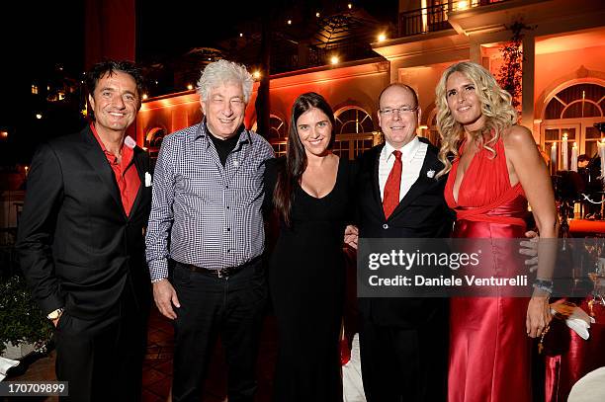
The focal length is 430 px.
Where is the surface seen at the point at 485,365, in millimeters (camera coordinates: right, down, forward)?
(932, 839, 2170)

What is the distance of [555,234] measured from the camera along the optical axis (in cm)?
212

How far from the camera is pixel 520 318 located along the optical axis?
7.14ft

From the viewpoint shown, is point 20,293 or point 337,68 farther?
point 337,68

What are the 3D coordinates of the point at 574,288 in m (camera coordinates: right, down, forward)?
(1.71, 0.55, 2.67)

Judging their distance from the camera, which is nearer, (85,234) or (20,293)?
(85,234)

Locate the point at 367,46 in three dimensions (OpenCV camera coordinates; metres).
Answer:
(2.51, -5.98, 16.56)

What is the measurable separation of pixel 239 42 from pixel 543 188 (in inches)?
867

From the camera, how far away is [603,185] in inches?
142

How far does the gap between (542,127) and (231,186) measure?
11.5 metres

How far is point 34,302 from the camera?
2861 mm

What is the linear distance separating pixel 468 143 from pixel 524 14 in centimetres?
918

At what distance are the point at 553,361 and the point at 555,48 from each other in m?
11.1

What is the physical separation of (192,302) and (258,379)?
151 cm

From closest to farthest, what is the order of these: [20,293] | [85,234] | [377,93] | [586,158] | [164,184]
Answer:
[85,234], [164,184], [20,293], [586,158], [377,93]

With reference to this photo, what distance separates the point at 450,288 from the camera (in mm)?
2348

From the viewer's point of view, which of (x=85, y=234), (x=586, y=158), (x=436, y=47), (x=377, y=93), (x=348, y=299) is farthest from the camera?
(x=377, y=93)

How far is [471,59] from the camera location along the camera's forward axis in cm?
1086

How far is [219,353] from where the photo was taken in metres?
4.19

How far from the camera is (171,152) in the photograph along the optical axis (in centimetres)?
251

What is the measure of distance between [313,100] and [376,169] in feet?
1.79

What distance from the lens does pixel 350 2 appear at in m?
18.2

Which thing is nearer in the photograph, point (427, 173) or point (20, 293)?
point (427, 173)
